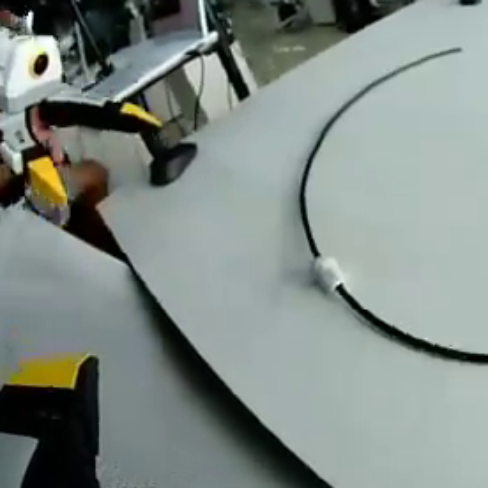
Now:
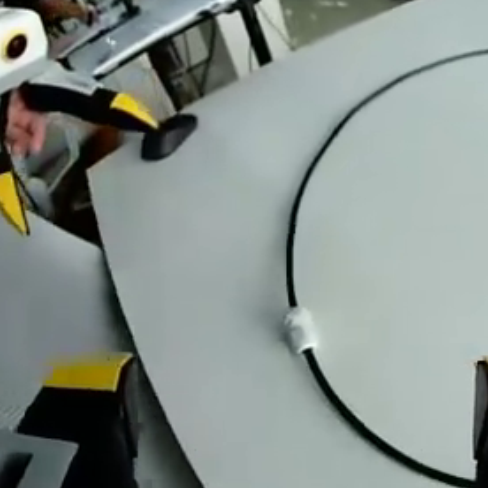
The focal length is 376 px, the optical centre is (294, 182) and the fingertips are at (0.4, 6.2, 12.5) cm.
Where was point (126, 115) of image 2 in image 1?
[137, 119]
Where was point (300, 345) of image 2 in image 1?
[332, 284]
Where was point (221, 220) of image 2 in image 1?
[238, 218]
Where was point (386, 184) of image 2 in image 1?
[376, 167]
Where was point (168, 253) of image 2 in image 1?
[194, 253]
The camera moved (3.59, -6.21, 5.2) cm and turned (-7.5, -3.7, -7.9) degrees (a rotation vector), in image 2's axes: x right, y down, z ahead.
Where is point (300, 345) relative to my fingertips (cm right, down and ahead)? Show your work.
Match in image 1: (332, 284)
Lens distortion: large, but it mostly cancels out here
Corrected for the turn = (332, 284) rotated by (7.5, 3.7, 7.9) degrees = (344, 239)
Parallax in y = 239 - 345 = -106 px
Pixels from centre = 239 - 182 = 57 px
Depth = (focal length * move down - pixels from centre * move ahead) / parallax = (376 * (-6.21) - 57 * 5.2) / (-106) = (-2334.96 - 296.4) / (-106) = -2631.36 / (-106) = 24.8 cm
Right of the camera ≈ 0.4 cm
Down from the camera ≈ 11.5 cm
Offset = (right, down, depth) - fingertips = (0.4, 11.5, 24.8) - (0.4, 6.2, 12.5) = (0.0, 5.3, 12.3) cm
Would closing now pinch that exact spot? no
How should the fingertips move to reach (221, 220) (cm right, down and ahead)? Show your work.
Match in image 1: (238, 218)
Lens distortion: small
Corrected for the turn = (238, 218) rotated by (7.5, 3.7, 7.9) degrees = (262, 162)
Parallax in y = 162 - 220 = -58 px
Pixels from centre = 162 - 182 = -20 px
Depth = (focal length * move down - pixels from centre * move ahead) / parallax = (376 * (-6.21) - (-20) * 5.2) / (-58) = (-2334.96 - (-104)) / (-58) = -2230.96 / (-58) = 38.5 cm
Right of the camera = (x - centre x) * depth / focal length = (221 - 294) * 38.5 / 376 = -7.5 cm
Down from the camera = (y - centre y) * depth / focal length = (220 - 182) * 38.5 / 376 = 3.9 cm
Offset = (right, down, depth) - fingertips = (-7.5, 3.9, 38.5) - (0.4, 6.2, 12.5) = (-7.9, -2.3, 26.0) cm
Would closing now pinch that exact spot? no
